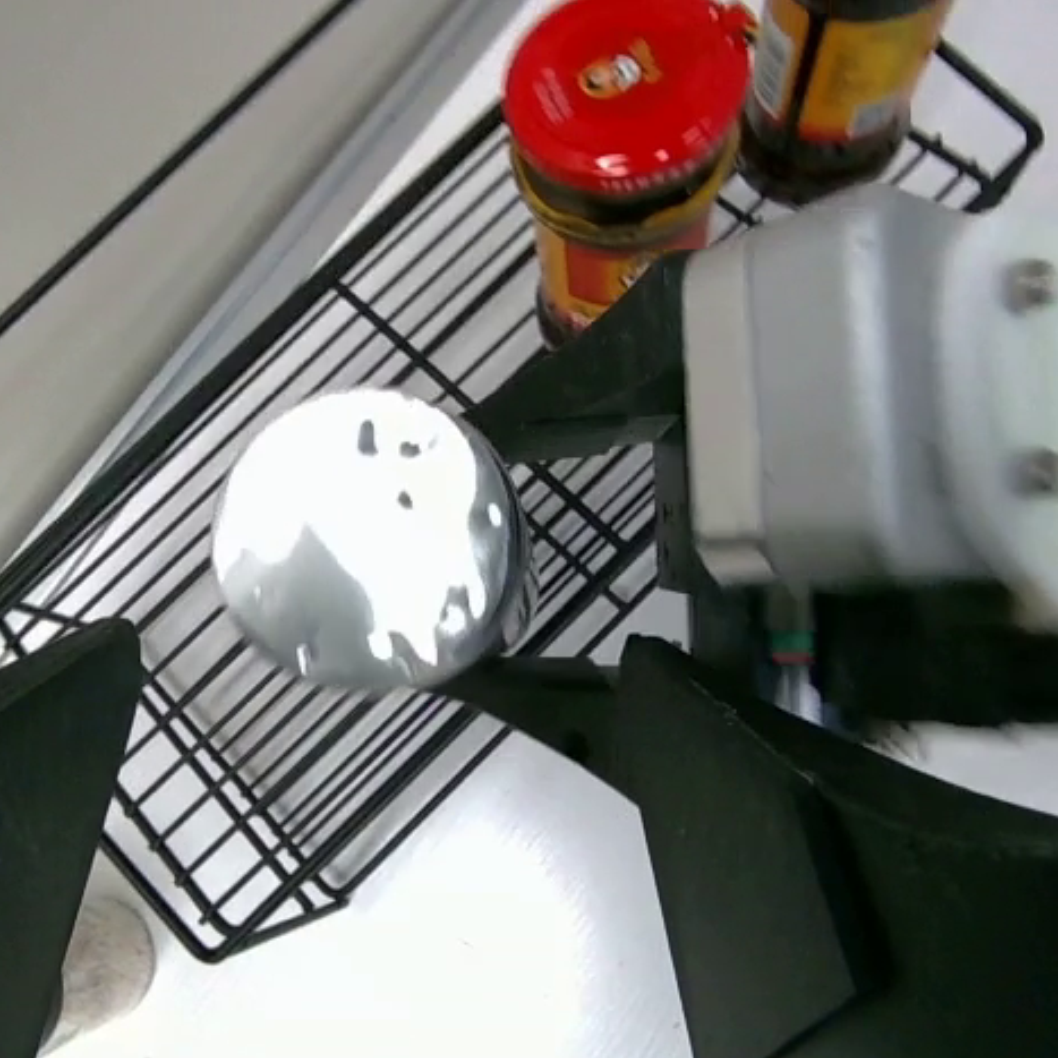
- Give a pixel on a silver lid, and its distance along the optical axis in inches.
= (365, 540), 6 inches
